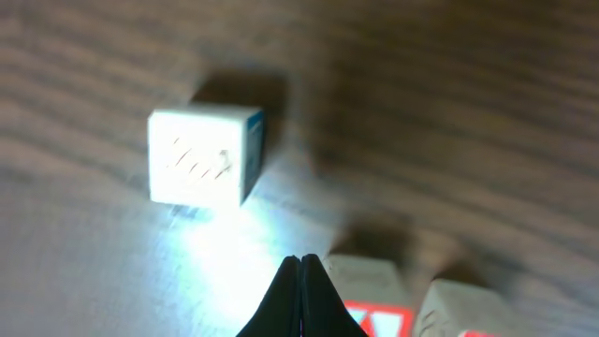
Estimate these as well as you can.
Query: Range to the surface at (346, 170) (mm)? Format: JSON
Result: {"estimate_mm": 124}
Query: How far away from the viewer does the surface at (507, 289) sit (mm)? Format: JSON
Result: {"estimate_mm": 134}
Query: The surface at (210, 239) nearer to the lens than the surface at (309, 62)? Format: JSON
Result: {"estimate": false}
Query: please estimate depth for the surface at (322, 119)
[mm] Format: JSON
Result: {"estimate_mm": 120}
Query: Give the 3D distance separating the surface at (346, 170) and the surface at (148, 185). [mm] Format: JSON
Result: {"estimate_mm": 85}
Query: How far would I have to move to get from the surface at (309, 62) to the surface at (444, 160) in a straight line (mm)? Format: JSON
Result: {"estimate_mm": 66}
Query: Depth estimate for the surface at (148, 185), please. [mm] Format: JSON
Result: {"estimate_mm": 130}
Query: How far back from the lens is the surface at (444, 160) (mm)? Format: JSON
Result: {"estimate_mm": 121}
